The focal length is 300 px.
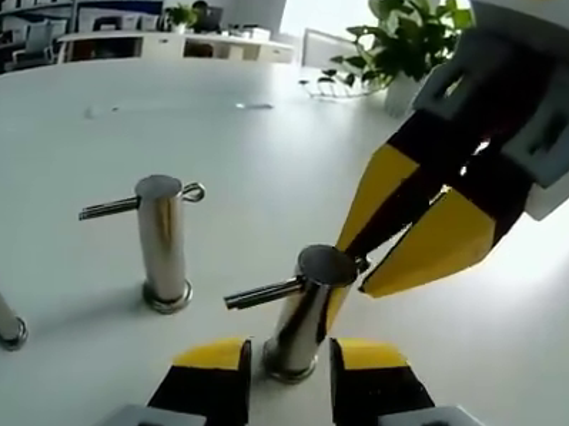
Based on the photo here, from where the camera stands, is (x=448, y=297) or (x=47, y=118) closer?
(x=448, y=297)

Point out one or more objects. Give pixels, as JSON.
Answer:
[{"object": "cotter pin", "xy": [261, 294]}]

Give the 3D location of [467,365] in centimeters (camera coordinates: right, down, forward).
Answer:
(10.7, 9.0, 13.6)

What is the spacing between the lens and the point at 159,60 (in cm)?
76.5

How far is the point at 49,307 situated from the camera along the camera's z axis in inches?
4.47

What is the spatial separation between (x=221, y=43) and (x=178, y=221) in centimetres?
368.0

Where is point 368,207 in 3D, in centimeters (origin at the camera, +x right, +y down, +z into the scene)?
(3.1, -0.2, 10.7)

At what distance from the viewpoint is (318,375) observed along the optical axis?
0.124 meters

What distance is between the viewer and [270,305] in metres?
0.155

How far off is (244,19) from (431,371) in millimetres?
5618

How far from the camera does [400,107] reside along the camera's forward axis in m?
0.690

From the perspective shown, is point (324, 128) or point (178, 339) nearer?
point (178, 339)

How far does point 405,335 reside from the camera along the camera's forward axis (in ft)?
0.497

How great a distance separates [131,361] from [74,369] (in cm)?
2.8

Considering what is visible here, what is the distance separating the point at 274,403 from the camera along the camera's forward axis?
0.109 m

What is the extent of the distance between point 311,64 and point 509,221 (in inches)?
63.94

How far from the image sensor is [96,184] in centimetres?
20.7

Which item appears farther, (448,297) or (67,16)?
(67,16)
